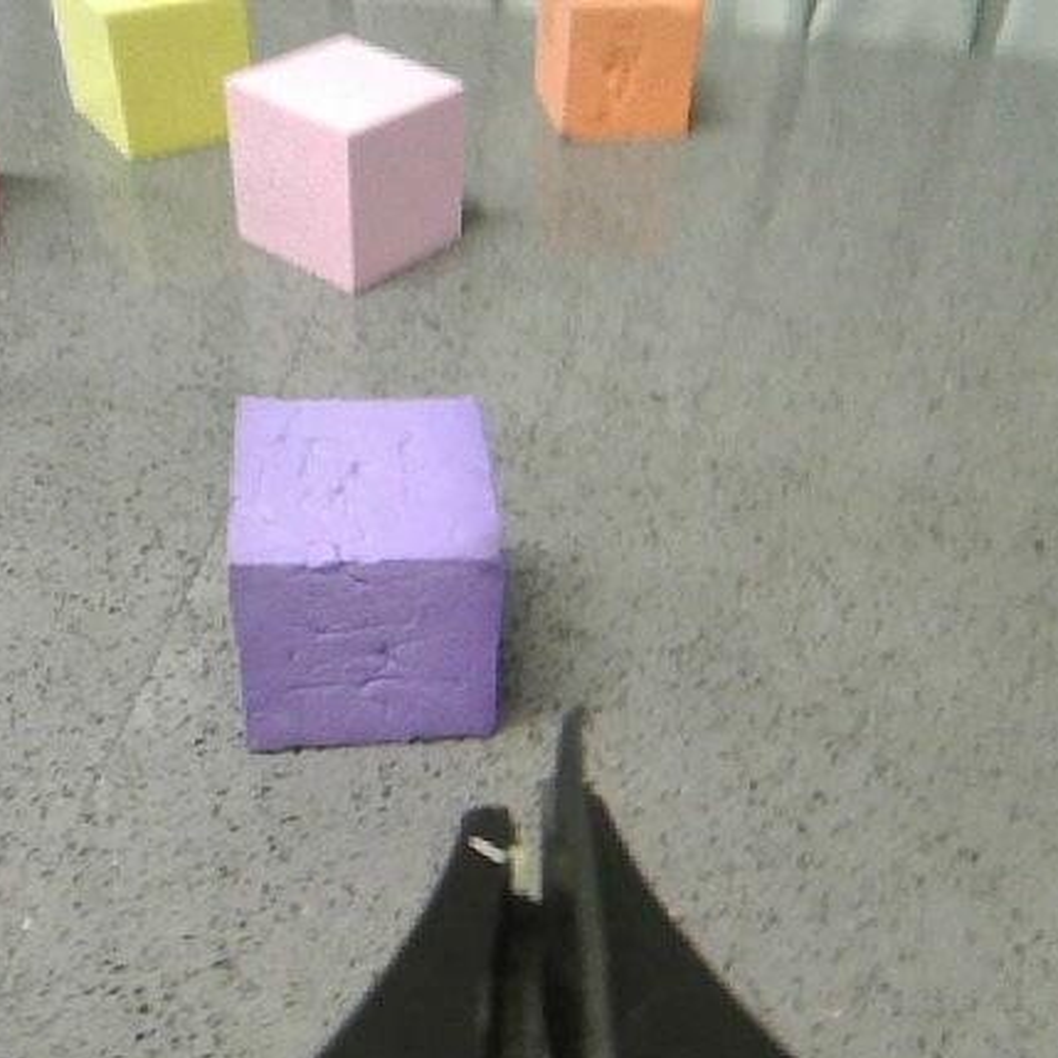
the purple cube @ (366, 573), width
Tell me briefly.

In reality, the purple cube @ (366, 573) is 6 centimetres wide.

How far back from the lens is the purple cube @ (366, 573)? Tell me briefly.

The z-distance from the camera to the purple cube @ (366, 573) is 26 centimetres.

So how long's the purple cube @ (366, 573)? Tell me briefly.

Measured end to end, the purple cube @ (366, 573) is approximately 8 centimetres.

